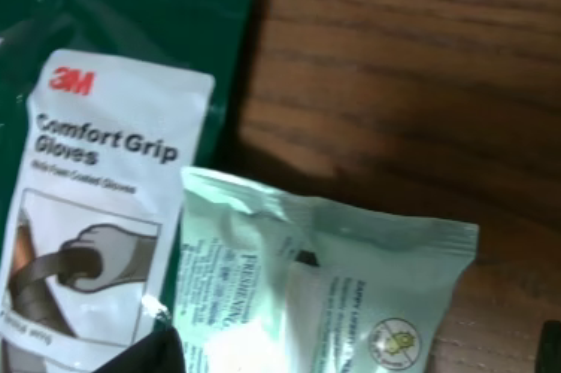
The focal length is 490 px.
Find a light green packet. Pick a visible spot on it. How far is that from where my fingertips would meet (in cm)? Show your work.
Where the fingertips would meet: at (351, 369), depth ≈ 9.5 cm
Light green packet: at (318, 278), depth ≈ 12.7 cm
Forward = object depth − fingertip depth = 12.7 − 9.5 = 3.2 cm
Right of the fingertips ≈ -0.9 cm
Down from the fingertips ≈ -1.2 cm
Total distance = √(forward² + right² + down²) = √(3.2² + (-0.9)² + (-1.2)²) = 3.5 cm
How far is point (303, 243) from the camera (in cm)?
13.1
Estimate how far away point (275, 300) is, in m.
0.129
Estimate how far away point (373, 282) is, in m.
0.126
